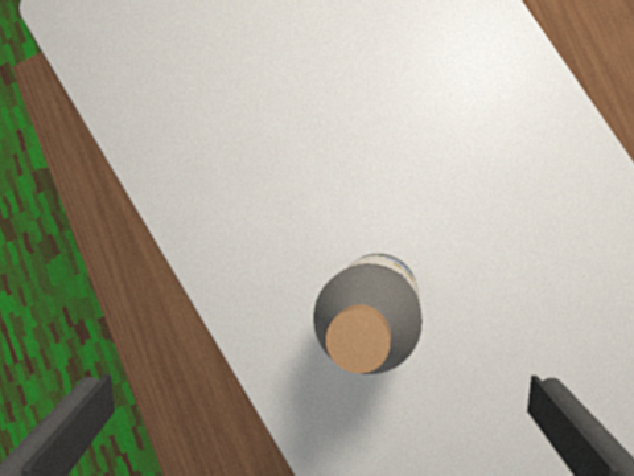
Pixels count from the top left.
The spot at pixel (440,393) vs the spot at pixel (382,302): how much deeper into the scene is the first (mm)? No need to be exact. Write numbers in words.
One hundred twenty-three millimetres.

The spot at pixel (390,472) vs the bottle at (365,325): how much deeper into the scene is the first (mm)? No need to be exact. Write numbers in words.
One hundred fifty-five millimetres.

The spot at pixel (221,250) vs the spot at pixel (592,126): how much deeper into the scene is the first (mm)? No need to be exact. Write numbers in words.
Sixty millimetres.

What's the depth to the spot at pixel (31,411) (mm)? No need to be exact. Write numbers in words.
One thousand three hundred twenty-two millimetres.

